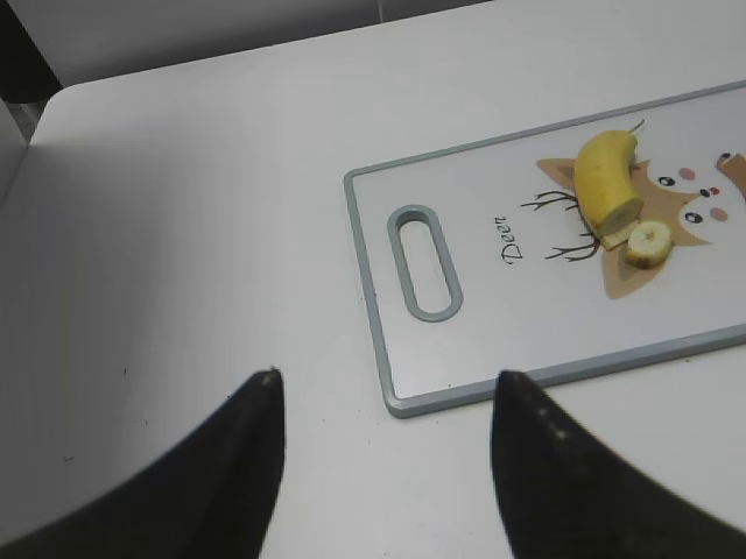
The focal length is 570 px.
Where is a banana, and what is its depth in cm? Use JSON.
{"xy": [651, 241], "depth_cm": 37.8}
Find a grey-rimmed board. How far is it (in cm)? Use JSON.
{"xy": [534, 311], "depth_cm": 37.0}
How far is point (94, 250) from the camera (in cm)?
46.0
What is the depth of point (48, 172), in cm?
52.9
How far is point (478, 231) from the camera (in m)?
0.42
